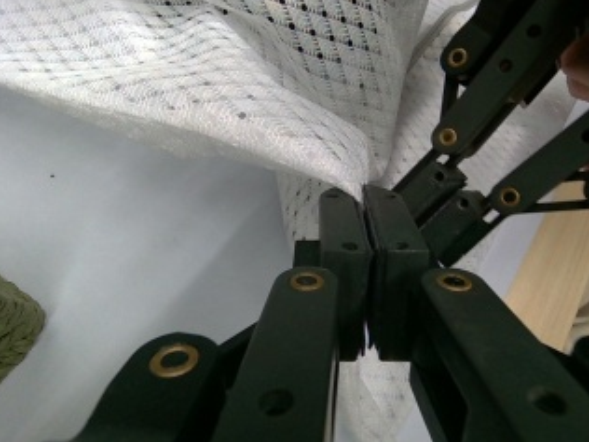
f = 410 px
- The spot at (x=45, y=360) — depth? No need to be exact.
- It's roughly 5 inches from the lens.
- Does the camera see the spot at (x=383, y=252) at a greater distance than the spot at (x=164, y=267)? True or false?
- false
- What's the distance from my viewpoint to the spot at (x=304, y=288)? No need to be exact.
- Roughly 3 inches.
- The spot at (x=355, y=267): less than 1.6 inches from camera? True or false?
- false
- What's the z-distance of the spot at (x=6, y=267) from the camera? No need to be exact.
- It's about 6 inches away.
